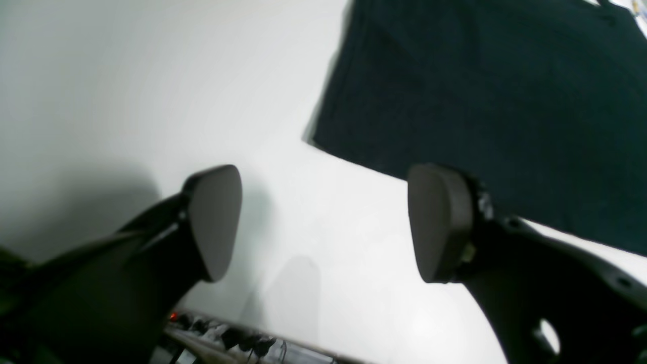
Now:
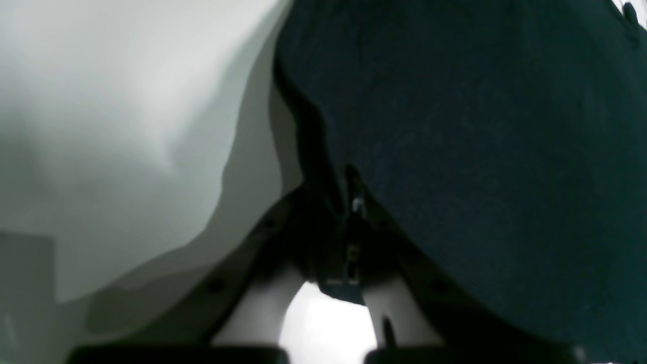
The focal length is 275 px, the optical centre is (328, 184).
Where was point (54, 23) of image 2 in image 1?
[238, 76]
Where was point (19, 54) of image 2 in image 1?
[229, 87]
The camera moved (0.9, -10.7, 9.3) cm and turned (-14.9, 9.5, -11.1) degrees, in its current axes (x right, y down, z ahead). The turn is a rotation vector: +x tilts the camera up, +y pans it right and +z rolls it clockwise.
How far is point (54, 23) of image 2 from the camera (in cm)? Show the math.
Match in image 1: (238, 76)
Lens distortion: too large to triangulate
Depth by eye ~ 9.3 cm
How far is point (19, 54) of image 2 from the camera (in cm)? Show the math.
Match in image 1: (229, 87)
Lens distortion: too large to triangulate
Depth by eye ~ 8.8 cm
